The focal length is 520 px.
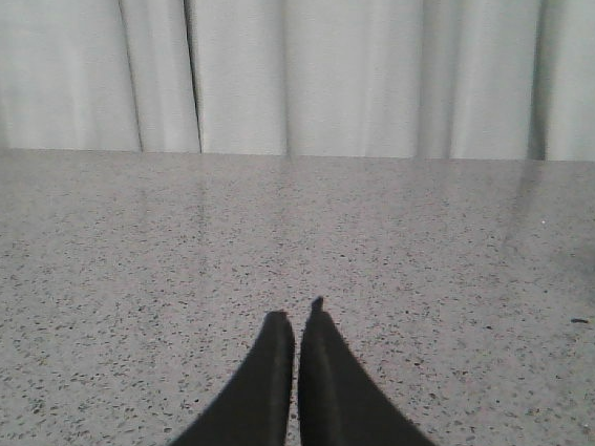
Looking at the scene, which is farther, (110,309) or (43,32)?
(43,32)

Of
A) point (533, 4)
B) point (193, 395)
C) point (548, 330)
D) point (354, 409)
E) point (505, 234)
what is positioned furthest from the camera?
point (533, 4)

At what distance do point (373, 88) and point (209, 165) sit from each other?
0.204m

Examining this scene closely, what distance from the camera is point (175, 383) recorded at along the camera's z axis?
256 millimetres

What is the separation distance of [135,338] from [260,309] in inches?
2.86

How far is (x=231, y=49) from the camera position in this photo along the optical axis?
56.5 centimetres

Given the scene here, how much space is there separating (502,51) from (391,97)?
0.422 feet

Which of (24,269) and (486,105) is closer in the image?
(24,269)

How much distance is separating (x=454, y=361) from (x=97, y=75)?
0.496 metres

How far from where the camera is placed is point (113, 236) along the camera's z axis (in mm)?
412

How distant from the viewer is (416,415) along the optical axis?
0.237m

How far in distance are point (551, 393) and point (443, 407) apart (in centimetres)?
5.5

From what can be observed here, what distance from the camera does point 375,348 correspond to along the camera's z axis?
28.1 cm

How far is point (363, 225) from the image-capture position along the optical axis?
1.425ft

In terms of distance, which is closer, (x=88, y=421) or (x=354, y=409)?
(x=354, y=409)

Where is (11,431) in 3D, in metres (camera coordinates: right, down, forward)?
(-0.123, 0.090, 0.229)

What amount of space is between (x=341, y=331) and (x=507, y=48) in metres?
0.427

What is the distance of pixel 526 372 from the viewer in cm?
26.5

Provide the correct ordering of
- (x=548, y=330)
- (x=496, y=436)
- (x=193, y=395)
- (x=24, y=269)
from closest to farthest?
(x=496, y=436) < (x=193, y=395) < (x=548, y=330) < (x=24, y=269)

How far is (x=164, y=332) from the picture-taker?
0.295 m

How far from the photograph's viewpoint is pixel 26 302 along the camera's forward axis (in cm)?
32.4

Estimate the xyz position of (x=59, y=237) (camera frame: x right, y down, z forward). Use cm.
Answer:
(-18.7, 1.1, 41.0)

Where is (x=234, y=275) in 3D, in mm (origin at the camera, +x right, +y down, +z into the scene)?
(-43, 36, 354)
